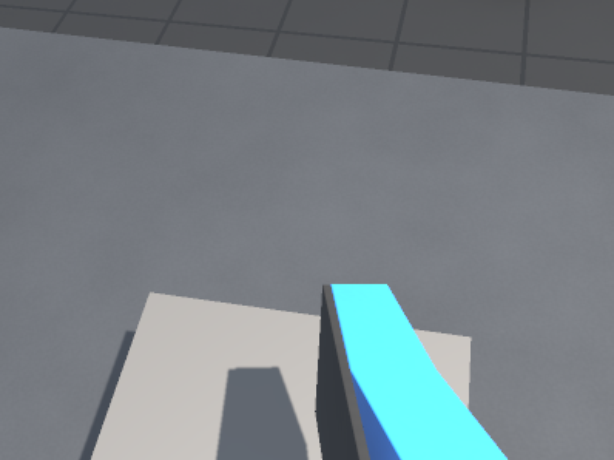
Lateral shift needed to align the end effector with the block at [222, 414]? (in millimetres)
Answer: right: 11 millimetres
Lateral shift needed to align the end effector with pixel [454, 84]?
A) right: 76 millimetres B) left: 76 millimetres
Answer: A
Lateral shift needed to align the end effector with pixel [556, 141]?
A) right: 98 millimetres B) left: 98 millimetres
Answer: A
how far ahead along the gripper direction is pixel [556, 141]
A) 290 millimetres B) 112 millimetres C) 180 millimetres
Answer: B
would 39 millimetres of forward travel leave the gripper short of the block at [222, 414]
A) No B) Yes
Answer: A
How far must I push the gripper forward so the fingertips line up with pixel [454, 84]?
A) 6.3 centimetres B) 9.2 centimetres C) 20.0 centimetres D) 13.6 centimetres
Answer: D
